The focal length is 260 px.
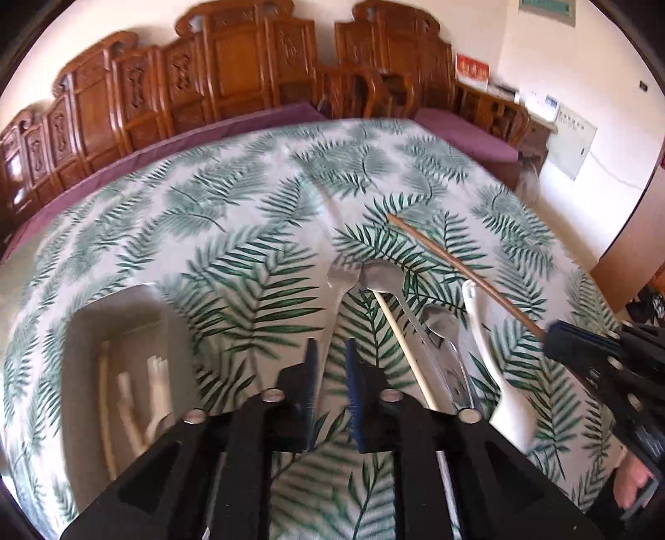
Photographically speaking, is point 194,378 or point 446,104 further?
point 446,104

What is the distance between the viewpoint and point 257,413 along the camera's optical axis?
0.071m

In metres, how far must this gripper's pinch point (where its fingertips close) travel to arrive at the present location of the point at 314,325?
0.075

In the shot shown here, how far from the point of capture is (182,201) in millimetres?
308

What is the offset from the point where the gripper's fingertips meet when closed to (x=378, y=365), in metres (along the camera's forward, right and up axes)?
(0.054, 0.036, -0.028)

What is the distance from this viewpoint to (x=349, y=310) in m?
0.214

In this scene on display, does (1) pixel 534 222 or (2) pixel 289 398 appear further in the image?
(1) pixel 534 222

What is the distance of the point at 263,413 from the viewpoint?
7.1 centimetres

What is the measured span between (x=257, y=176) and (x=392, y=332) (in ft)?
0.950

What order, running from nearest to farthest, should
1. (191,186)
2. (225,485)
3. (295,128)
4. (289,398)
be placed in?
1. (225,485)
2. (289,398)
3. (191,186)
4. (295,128)

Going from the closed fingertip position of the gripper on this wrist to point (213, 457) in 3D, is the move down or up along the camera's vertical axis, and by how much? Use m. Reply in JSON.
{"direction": "down", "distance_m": 0.019}

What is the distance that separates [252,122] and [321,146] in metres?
0.611

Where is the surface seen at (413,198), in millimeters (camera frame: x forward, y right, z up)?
(317, 109, 112)

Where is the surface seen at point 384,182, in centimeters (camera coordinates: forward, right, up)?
(33.8, 7.5, 14.2)

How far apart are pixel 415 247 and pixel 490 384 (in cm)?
15.8

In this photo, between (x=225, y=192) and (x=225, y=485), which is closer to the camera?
(x=225, y=485)

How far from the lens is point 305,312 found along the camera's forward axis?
8.32 inches

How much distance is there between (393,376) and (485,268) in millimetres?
167

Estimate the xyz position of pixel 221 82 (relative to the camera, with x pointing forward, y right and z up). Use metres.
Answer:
(0.747, -0.463, 0.838)

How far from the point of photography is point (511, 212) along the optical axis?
32.2 cm

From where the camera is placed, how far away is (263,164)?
366mm

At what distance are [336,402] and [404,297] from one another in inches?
4.32

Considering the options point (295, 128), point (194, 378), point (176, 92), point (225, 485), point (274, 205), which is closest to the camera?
point (225, 485)

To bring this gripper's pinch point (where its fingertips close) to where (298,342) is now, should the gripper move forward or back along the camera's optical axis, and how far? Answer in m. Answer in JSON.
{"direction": "forward", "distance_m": 0.064}

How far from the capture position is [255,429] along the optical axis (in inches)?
2.51

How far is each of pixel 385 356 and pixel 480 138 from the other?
1087mm

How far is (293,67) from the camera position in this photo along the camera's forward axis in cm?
80.6
